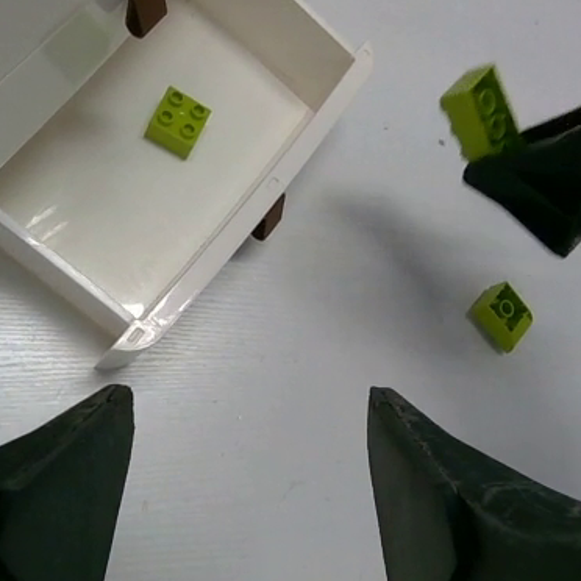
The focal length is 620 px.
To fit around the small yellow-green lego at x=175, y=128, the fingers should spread 3.2cm.
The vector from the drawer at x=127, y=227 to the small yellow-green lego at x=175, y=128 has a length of 7.3cm.
